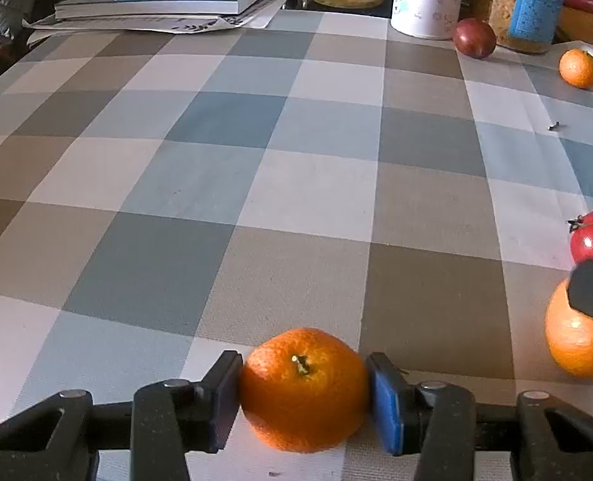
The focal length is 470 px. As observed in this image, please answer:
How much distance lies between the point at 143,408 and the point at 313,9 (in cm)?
46.0

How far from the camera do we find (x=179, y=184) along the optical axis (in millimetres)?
247

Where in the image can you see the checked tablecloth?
(199, 196)

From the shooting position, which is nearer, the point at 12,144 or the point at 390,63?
the point at 12,144

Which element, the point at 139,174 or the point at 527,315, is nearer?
the point at 527,315

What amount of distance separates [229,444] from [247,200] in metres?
0.126

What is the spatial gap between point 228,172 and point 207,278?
0.075 meters

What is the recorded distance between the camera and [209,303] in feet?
0.633

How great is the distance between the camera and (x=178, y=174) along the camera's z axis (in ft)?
0.830

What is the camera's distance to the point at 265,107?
0.304 m

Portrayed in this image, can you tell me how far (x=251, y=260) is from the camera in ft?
0.688

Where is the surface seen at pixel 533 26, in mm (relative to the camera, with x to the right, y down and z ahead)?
(222, -204, 370)

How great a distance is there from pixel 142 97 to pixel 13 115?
4.36 inches

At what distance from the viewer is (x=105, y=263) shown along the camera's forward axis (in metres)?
0.208

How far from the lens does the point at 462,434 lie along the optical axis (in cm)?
7.6

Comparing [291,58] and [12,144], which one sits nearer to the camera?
[12,144]

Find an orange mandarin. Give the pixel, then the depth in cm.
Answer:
(303, 388), 12.7 cm

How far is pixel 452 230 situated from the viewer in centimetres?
22.3

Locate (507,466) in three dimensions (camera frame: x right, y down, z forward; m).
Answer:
(0.072, 0.077, 0.136)
